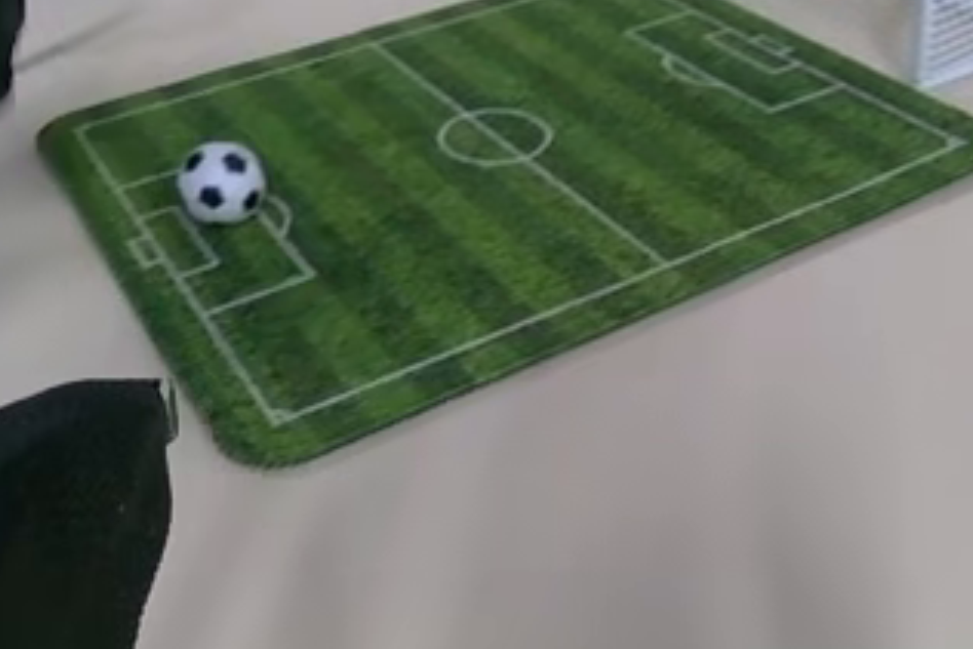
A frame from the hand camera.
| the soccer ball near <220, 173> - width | 2.2 centimeters. |
